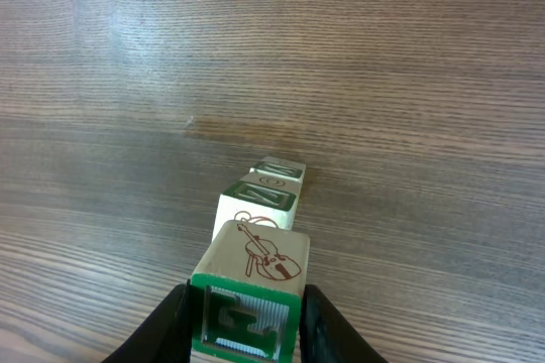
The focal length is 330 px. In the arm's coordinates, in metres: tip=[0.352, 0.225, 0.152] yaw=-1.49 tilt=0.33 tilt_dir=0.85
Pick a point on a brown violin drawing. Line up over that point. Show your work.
Brown violin drawing: at (274, 265)
Spot straight below the gripper: (246, 300)
Error right in the image ~ 0.007 m
Error up in the image ~ 0.010 m
Image right, in the arm's axes = (cos(yaw), sin(yaw)) = (cos(-1.49), sin(-1.49)) = (0.081, -0.997)
Image up, in the arm's axes = (-sin(yaw), cos(yaw)) = (0.997, 0.081)
Move = error right * image right + error up * image up = 0.007 * (0.081, -0.997) + 0.010 * (0.997, 0.081) = (0.011, -0.006) m
Goal = tip + move = (0.352, 0.225) + (0.011, -0.006) = (0.363, 0.219) m
Length of the move = sqrt(0.011**2 + (-0.006)**2) = 0.013 m
Lined up to begin with (within 0.02 m)? 0.013 < 0.02, so yes
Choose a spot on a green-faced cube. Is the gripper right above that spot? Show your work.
Green-faced cube: at (248, 276)
Spot straight below the gripper: (246, 300)
Error right in the image ~ 0.002 m
Error up in the image ~ 0.011 m
Image right, in the arm's axes = (cos(yaw), sin(yaw)) = (cos(-1.49), sin(-1.49)) = (0.081, -0.997)
Image up, in the arm's axes = (-sin(yaw), cos(yaw)) = (0.997, 0.081)
Move = error right * image right + error up * image up = 0.002 * (0.081, -0.997) + 0.011 * (0.997, 0.081) = (0.011, -0.001) m
Goal = tip + move = (0.352, 0.225) + (0.011, -0.001) = (0.363, 0.224) m
Length of the move = sqrt(0.011**2 + (-0.001)**2) = 0.011 m
Lined up (within 0.02 m)? 0.011 < 0.02, so yes
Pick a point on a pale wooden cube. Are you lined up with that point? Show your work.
Pale wooden cube: at (257, 202)
Spot straight below the gripper: (246, 300)
Error right in the image ~ -0.007 m (measured parallel to the ground, though from here the point appears right of the landing spot)
Error up in the image ~ 0.017 m
Image right, in the arm's axes = (cos(yaw), sin(yaw)) = (cos(-1.49), sin(-1.49)) = (0.081, -0.997)
Image up, in the arm's axes = (-sin(yaw), cos(yaw)) = (0.997, 0.081)
Move = error right * image right + error up * image up = -0.007 * (0.081, -0.997) + 0.017 * (0.997, 0.081) = (0.016, 0.008) m
Goal = tip + move = (0.352, 0.225) + (0.016, 0.008) = (0.368, 0.233) m
Length of the move = sqrt(0.016**2 + 0.008**2) = 0.018 m
Lined up (within 0.02 m)? 0.018 < 0.02, so yes
